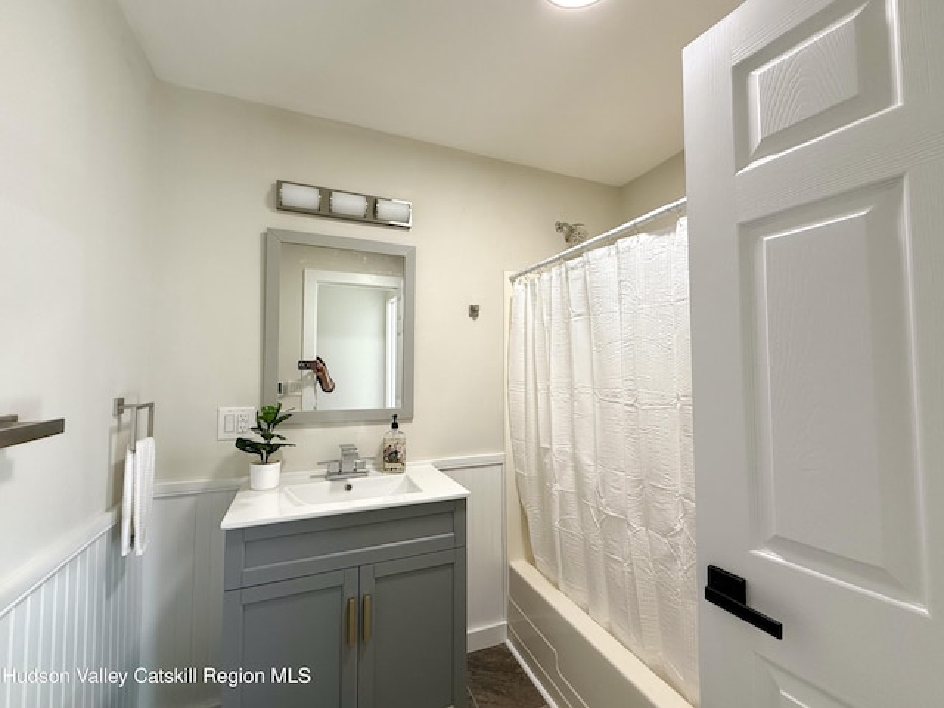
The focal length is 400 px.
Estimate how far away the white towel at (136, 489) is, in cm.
125.1
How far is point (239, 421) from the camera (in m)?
1.632
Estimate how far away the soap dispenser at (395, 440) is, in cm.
179.0
